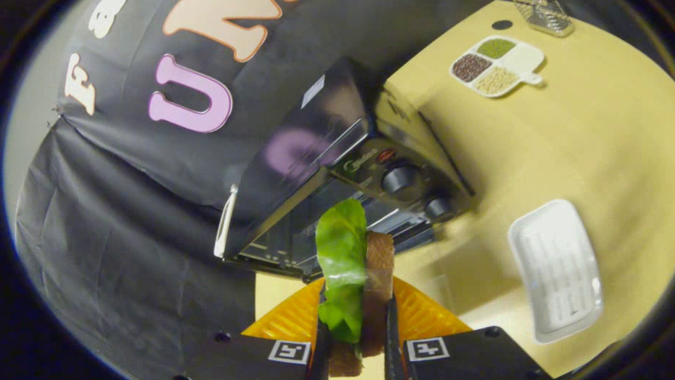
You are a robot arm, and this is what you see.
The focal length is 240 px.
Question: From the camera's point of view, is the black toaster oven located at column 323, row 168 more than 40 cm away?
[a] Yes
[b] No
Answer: [b]

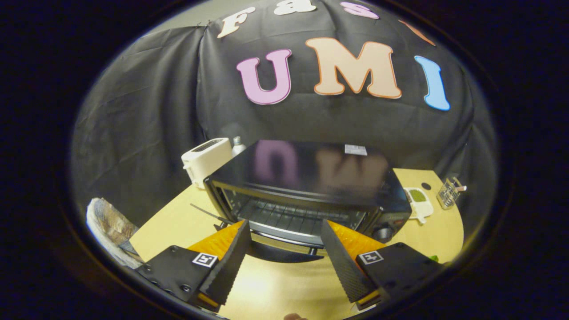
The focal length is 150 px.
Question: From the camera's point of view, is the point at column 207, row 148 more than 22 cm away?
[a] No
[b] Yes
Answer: [b]

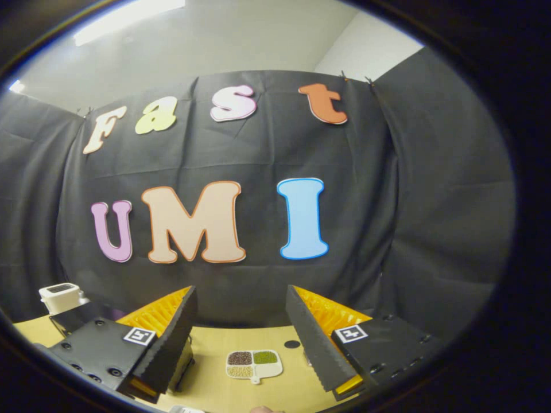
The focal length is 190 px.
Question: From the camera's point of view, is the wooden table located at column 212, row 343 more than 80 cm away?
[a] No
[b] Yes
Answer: [a]

